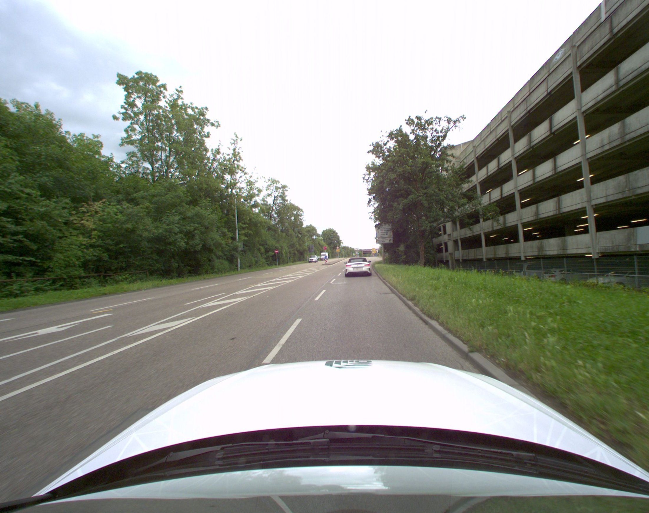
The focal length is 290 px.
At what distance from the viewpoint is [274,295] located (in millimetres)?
11683

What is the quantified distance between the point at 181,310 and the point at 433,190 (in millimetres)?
20043

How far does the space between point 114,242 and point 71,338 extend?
13.5 metres

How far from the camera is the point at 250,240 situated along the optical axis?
1521 inches

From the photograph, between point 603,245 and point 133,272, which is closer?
point 603,245

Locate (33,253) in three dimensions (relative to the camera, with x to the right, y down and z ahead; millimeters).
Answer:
(-13342, -135, 14186)

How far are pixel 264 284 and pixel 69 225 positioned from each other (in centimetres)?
1135

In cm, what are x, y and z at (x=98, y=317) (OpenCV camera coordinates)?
(-643, 173, 870)

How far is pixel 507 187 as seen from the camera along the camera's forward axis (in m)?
25.5

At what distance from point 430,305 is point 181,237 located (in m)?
20.5

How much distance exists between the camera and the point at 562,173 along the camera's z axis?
18621 millimetres

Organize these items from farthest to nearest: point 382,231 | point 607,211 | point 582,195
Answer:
point 382,231, point 607,211, point 582,195

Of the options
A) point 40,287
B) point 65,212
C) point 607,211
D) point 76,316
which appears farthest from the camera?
point 607,211

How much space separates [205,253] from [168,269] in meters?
3.77

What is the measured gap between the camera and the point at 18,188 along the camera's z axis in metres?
13.9

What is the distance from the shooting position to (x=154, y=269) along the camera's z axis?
2107 cm

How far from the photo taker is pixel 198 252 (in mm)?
26331

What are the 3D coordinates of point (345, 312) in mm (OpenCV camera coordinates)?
(579, 1448, 7535)

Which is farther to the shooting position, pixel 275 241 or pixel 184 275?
pixel 275 241

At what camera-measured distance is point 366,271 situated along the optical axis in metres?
18.7

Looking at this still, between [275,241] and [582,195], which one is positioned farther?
[275,241]

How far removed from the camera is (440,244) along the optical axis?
48.3 meters

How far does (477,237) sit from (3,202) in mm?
42210
